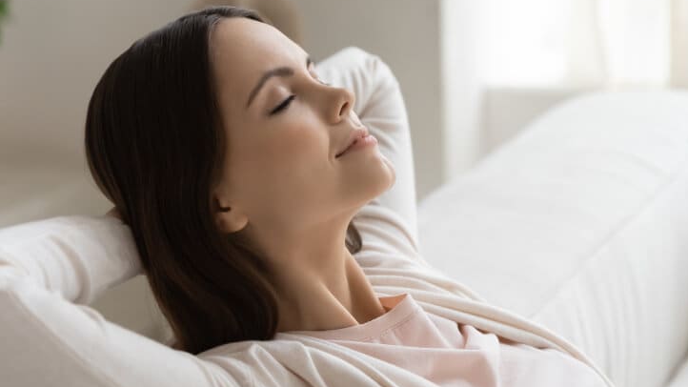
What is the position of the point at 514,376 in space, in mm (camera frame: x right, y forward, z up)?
(159, 1055, -171)

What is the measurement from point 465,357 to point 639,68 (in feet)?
5.61

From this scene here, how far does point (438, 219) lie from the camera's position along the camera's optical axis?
163cm

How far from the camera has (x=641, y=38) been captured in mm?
2553

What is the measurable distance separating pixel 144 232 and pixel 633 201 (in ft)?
3.34

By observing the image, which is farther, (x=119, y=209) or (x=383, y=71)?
(x=383, y=71)

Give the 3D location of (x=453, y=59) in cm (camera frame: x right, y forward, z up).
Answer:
(25, 258, 30)

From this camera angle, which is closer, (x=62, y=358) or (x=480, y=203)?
(x=62, y=358)

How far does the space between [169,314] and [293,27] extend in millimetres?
1609

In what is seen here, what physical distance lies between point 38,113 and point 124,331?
2.35m

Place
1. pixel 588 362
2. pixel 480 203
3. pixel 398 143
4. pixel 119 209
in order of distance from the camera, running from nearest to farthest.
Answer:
pixel 119 209 < pixel 588 362 < pixel 398 143 < pixel 480 203

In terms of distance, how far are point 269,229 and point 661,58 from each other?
1.77 metres

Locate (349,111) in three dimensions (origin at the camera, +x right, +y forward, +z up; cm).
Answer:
(0, 103, 8)

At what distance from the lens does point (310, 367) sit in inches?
36.1

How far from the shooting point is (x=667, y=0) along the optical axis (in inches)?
99.1

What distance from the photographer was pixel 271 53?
100cm

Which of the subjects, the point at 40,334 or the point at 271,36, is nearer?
the point at 40,334

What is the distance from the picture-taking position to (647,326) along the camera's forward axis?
5.48 feet

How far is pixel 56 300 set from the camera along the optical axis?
0.78 meters

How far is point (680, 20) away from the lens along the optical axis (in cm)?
249

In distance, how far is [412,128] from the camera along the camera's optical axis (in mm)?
2628

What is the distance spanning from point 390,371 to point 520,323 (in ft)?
0.78

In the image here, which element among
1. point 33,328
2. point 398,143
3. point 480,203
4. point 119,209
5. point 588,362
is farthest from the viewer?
point 480,203
